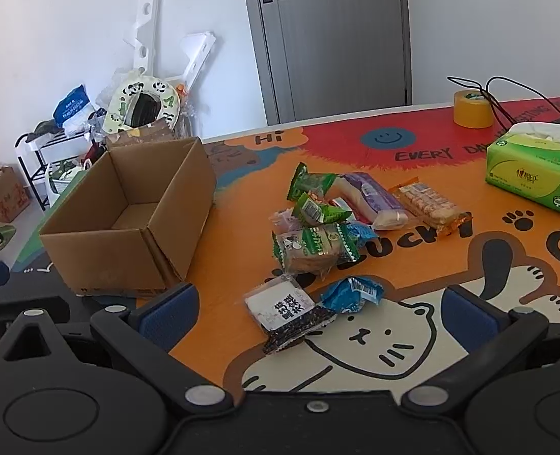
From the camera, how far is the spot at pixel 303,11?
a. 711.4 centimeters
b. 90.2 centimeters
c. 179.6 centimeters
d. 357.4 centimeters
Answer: c. 179.6 centimeters
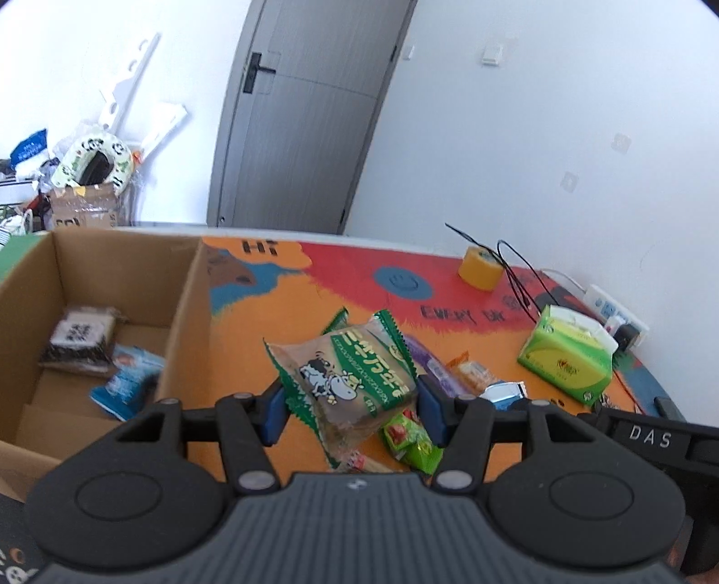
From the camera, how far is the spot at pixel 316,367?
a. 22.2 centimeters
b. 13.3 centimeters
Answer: b. 13.3 centimeters
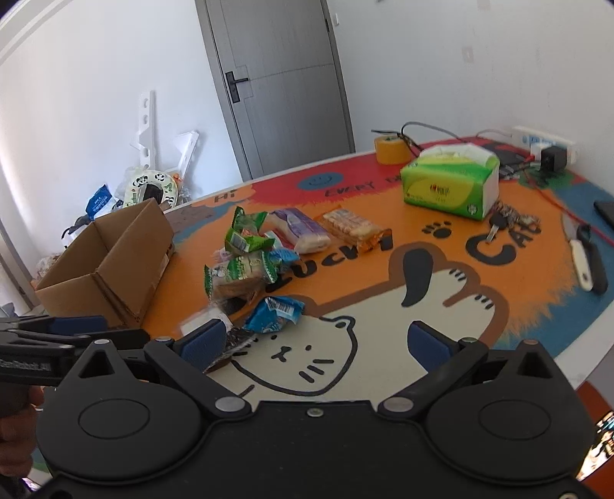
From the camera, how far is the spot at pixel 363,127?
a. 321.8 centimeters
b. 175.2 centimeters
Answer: b. 175.2 centimeters
